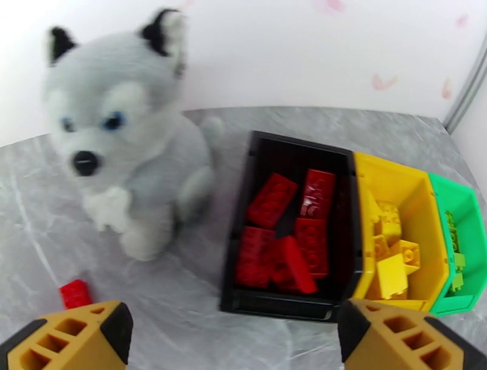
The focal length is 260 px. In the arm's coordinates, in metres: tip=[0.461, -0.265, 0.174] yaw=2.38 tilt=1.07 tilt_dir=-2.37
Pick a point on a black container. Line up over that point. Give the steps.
Black container: at (290, 157)
Where the gripper would land: (227, 331)
Error right in the picture ≈ 0.066 m
Error up in the picture ≈ 0.176 m
Picture right, in the arm's axes = (cos(yaw), sin(yaw)) = (cos(2.38), sin(2.38)) = (-0.724, 0.690)
Picture up, in the arm's axes = (-sin(yaw), cos(yaw)) = (-0.690, -0.724)
Move = error right × picture right + error up × picture up = 0.066 × (-0.724, 0.690) + 0.176 × (-0.690, -0.724) = (-0.169, -0.082) m
Goal = tip + move = (0.461, -0.265) + (-0.169, -0.082) = (0.292, -0.347) m
Distance to move = √((-0.169)² + (-0.082)²) = 0.188 m
Already lined up (within 0.02 m)? 0.188 ≥ 0.02, so no
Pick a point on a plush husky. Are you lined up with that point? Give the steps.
Plush husky: at (137, 158)
Where the gripper would land: (227, 331)
Error right in the picture ≈ -0.067 m
Error up in the picture ≈ 0.099 m
Picture right, in the arm's axes = (cos(yaw), sin(yaw)) = (cos(2.38), sin(2.38)) = (-0.724, 0.690)
Picture up, in the arm's axes = (-sin(yaw), cos(yaw)) = (-0.690, -0.724)
Move = error right × picture right + error up × picture up = -0.067 × (-0.724, 0.690) + 0.099 × (-0.690, -0.724) = (-0.020, -0.118) m
Goal = tip + move = (0.461, -0.265) + (-0.020, -0.118) = (0.441, -0.383) m
Distance to move = √((-0.020)² + (-0.118)²) = 0.120 m
Lined up (within 0.02 m)? 0.120 ≥ 0.02, so no
